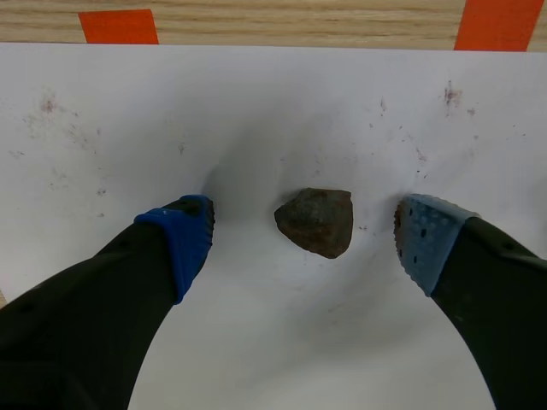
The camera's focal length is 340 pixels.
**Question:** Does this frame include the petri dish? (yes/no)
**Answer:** No

**Question:** Depth of the small dark brown lumpy mineral from the viewer? [cm]
**Answer:** 9.8

**Question:** Estimate the camera's range to the spot at (85,302). [cm]
**Answer:** 6.9

**Question:** Is the spot at (375,227) located more distant from the camera compared to the spot at (250,62)? (yes/no)
**Answer:** Yes

**Question:** the depth at the white paper sheet at pixel (256,103)? [cm]
**Answer:** 10.1

